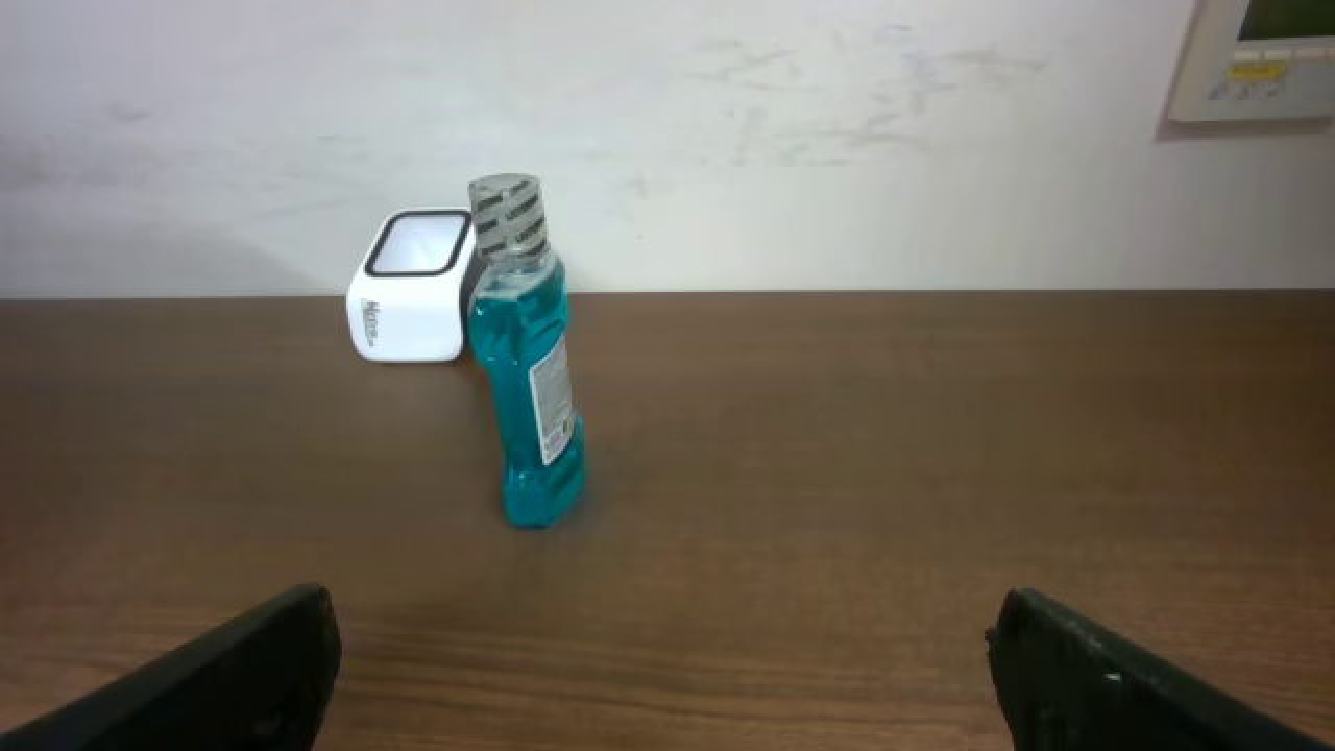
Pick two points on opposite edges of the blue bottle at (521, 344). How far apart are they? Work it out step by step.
Real size ≈ 17.6 cm
Edges: (501, 176), (543, 526)
Size in the image = √((543 − 501)² + (526 − 176)²) = 353 px
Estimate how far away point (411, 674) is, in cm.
28.5
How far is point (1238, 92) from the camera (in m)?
0.511
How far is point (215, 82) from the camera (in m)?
0.582
